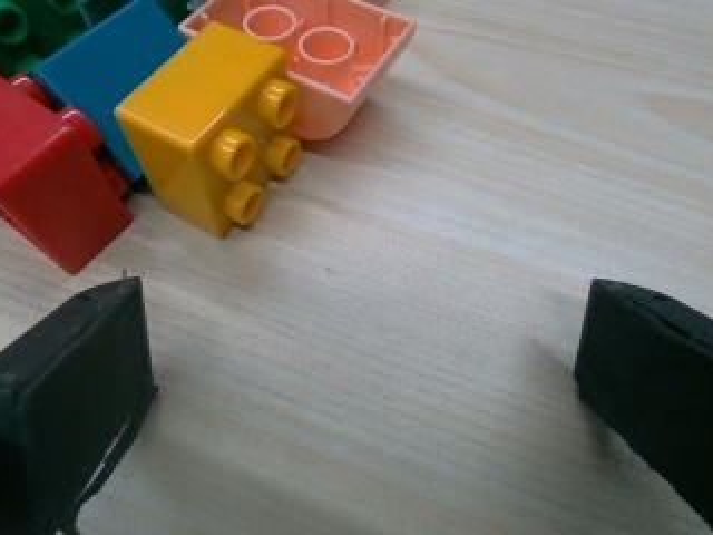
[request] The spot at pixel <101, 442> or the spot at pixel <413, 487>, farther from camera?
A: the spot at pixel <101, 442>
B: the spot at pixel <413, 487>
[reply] B
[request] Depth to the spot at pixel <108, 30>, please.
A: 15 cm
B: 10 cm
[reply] B
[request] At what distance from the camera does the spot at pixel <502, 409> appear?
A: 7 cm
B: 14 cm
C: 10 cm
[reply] C
